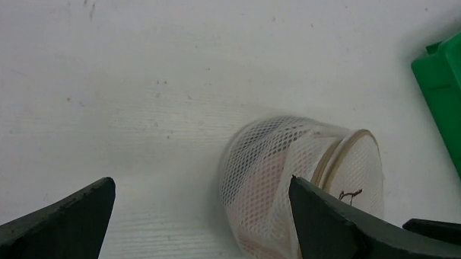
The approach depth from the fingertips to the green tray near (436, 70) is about 268 mm.
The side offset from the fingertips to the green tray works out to 322 mm to the right.
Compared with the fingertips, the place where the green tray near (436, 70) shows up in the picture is higher.
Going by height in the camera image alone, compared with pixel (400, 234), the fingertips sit higher.
